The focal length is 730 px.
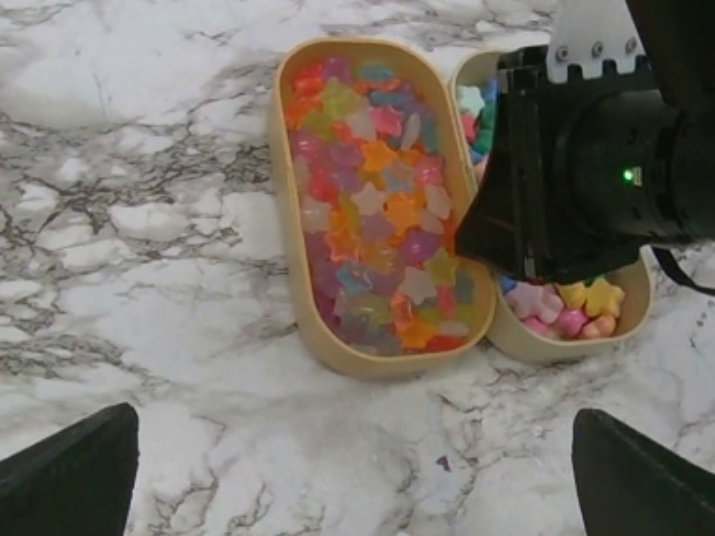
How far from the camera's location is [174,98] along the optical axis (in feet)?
1.416

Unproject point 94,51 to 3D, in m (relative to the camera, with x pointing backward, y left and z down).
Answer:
(-0.430, 0.148, -0.121)

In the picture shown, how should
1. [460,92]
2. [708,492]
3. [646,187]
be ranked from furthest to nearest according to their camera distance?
[460,92] > [646,187] > [708,492]

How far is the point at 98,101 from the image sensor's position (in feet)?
1.372

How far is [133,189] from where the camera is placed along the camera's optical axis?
40.3 cm

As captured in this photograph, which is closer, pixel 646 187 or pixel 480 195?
pixel 646 187

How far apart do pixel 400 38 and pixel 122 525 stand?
41.5cm

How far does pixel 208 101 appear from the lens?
436 millimetres

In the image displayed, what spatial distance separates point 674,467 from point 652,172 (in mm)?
181

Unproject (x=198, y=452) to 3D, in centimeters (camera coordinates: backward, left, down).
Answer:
(-35.8, 7.8, 9.1)

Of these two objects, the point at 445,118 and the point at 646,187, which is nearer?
the point at 646,187

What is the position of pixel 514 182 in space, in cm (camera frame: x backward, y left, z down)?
(-32.3, -6.9, -3.7)

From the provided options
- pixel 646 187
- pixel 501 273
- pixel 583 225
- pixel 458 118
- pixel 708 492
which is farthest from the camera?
pixel 458 118

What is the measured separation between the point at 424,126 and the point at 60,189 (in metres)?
0.203

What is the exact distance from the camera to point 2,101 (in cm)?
40.3

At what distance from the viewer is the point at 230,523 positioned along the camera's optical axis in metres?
0.349

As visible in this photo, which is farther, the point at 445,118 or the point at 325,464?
the point at 445,118

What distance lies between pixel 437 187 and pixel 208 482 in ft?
0.667

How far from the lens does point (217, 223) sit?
408mm

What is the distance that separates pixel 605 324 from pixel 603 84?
162mm

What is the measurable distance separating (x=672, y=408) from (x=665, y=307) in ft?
0.221

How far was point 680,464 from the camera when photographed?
0.106m

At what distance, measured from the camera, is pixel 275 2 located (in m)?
0.477
